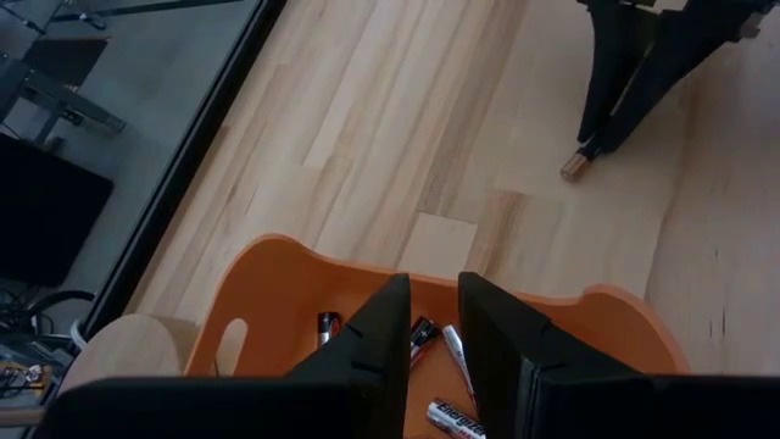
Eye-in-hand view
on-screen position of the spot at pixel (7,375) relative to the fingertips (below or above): below
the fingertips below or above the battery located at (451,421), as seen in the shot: above
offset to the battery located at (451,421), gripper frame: 2 cm right, 10 cm down, 5 cm forward
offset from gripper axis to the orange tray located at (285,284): 7 cm left, 6 cm down
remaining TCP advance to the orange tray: 10 cm
